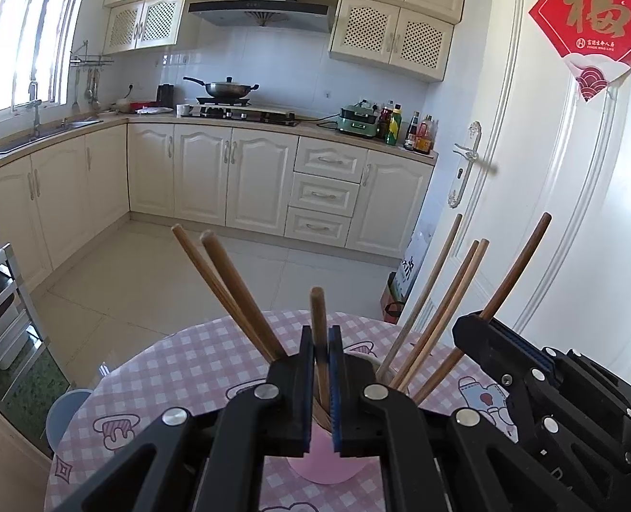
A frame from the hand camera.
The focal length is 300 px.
Prompt: How far off is the pink cup near (323, 468) from the round table near (166, 377)?
Options: 6 centimetres | 3 centimetres | 10 centimetres | 19 centimetres
Response: 19 centimetres

Prompt: How far into the scene is the pink cup near (323, 468), counting from the camera?
Options: 39 centimetres | 18 centimetres
Response: 18 centimetres

Prompt: Estimate the distance from the camera to the round table near (166, 377).
Options: 39 centimetres | 27 centimetres | 57 centimetres
Response: 27 centimetres

Prompt: Say the depth of the surface at (105, 430).
Options: 19 centimetres | 4 centimetres | 9 centimetres
Response: 19 centimetres

Prompt: Say which is more distant from the camera: the surface at (338, 386) or the surface at (549, 197).
Options: the surface at (338, 386) | the surface at (549, 197)
Response: the surface at (549, 197)

Prompt: Distance, the surface at (483, 374) to the surface at (538, 365)?
Options: 12 centimetres | 20 centimetres | 50 centimetres | 31 centimetres
Response: 31 centimetres

